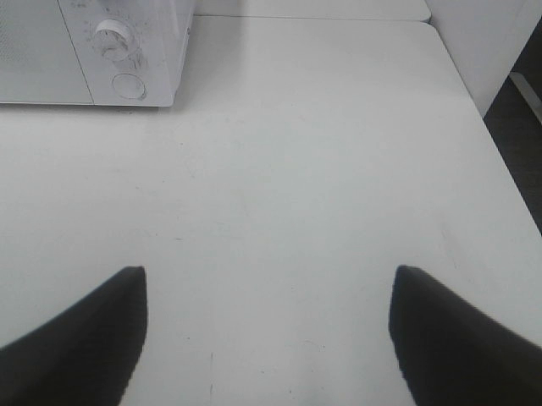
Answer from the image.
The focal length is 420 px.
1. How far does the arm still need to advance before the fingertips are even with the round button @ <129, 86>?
39.9 centimeters.
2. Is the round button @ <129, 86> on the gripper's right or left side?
Left.
